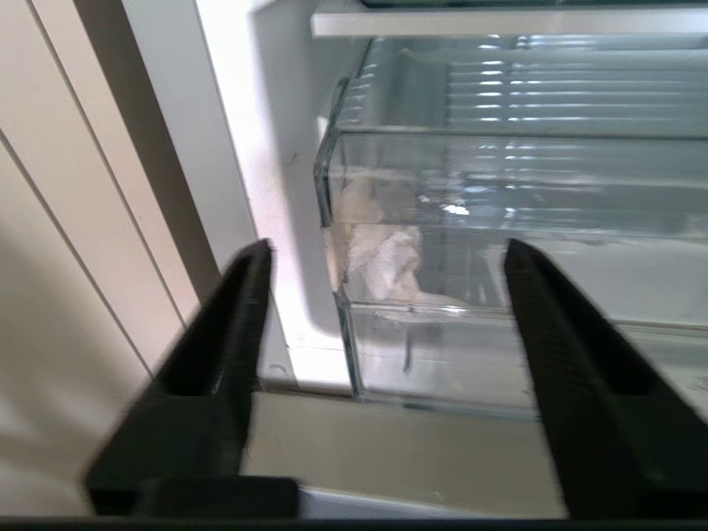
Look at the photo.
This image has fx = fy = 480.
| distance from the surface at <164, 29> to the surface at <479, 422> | 26.1 centimetres |
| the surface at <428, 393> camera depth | 30.1 centimetres |
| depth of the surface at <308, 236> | 24.6 centimetres |
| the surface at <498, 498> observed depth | 25.6 centimetres |
